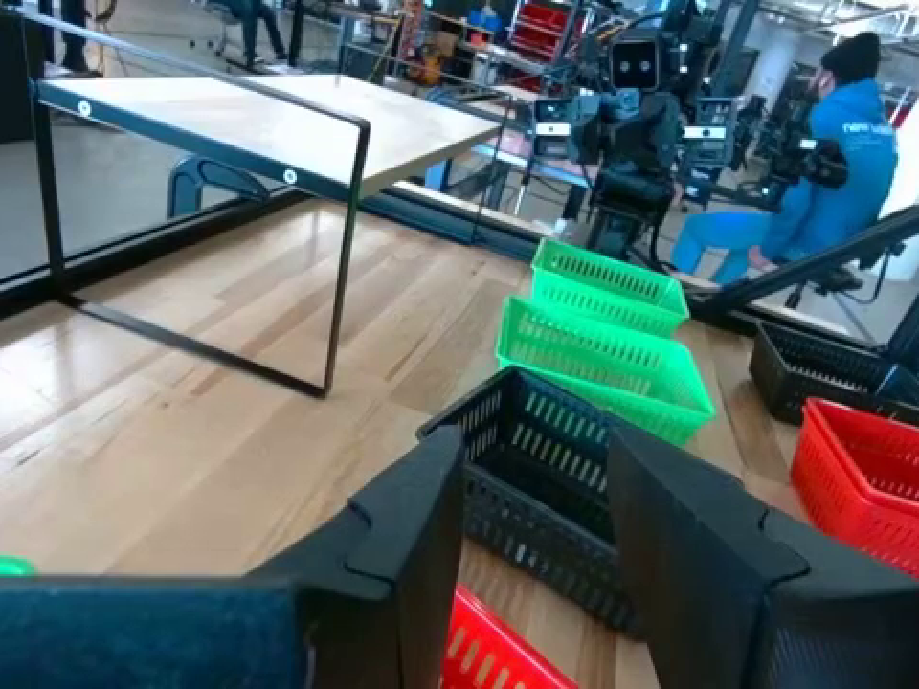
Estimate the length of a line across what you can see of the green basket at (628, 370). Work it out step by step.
Real size ~ 17.6 cm
Edges: (504, 316), (713, 410)
Size in pixels = sqrt((713 - 504)**2 + (410 - 316)**2) = 229 px
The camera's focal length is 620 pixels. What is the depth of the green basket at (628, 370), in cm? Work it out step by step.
Distance = focal length * real size / size in pixels = 620 * 17.6 / 229 = 47.7 cm
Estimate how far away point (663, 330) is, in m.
0.571
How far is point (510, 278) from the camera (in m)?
0.699
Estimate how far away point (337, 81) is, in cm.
67.2
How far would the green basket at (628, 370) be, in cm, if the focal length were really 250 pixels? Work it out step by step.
Distance = focal length * real size / size in pixels = 250 * 17.6 / 229 = 19.2 cm
